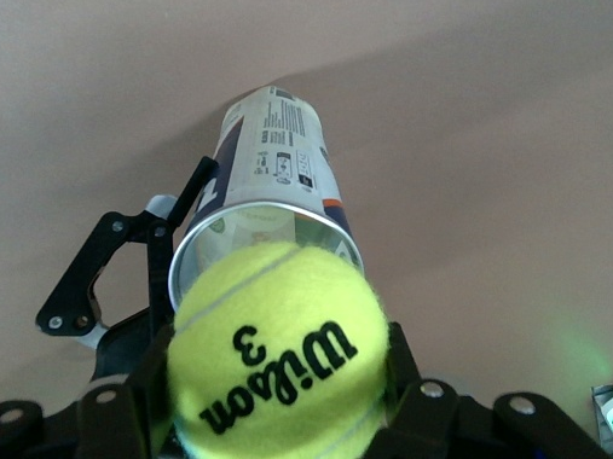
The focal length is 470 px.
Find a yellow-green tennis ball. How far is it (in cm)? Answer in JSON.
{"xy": [278, 350], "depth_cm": 11.8}
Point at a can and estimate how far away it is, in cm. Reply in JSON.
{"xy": [273, 190], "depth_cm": 18.4}
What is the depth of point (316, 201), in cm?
18.4
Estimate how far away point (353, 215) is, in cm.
41.3
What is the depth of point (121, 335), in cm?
21.3
